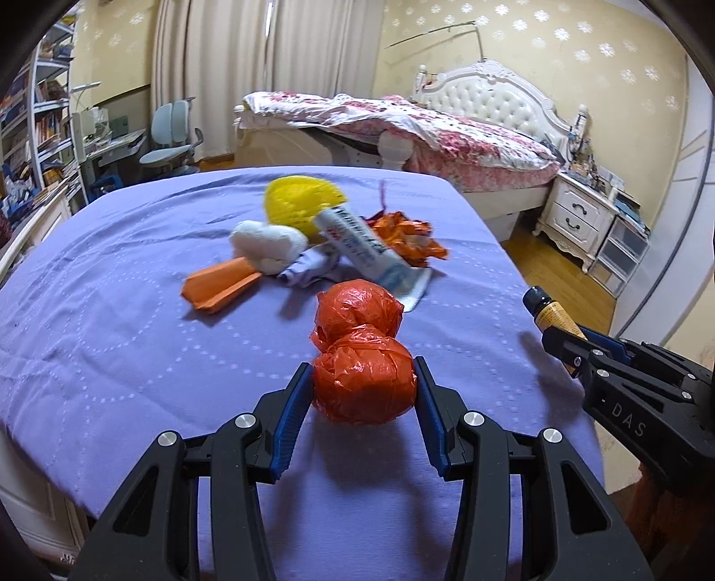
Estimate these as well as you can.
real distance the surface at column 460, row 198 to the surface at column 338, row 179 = 7.4 inches
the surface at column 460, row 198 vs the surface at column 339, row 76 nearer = The surface at column 460, row 198
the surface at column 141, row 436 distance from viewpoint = 4.1 inches
